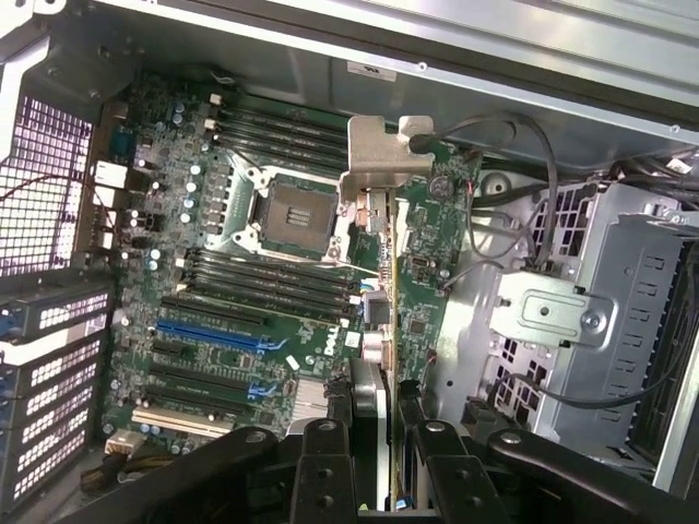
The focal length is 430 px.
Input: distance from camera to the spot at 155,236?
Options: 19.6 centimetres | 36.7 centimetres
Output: 36.7 centimetres
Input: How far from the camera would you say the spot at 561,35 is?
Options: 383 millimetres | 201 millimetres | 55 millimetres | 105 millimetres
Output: 383 millimetres
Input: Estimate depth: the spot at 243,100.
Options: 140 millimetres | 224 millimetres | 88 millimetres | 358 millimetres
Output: 358 millimetres
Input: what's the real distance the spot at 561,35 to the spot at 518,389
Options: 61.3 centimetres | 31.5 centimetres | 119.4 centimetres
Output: 31.5 centimetres
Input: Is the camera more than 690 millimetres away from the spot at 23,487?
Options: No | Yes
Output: No
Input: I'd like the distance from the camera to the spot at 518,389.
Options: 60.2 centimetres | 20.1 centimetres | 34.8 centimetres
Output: 34.8 centimetres
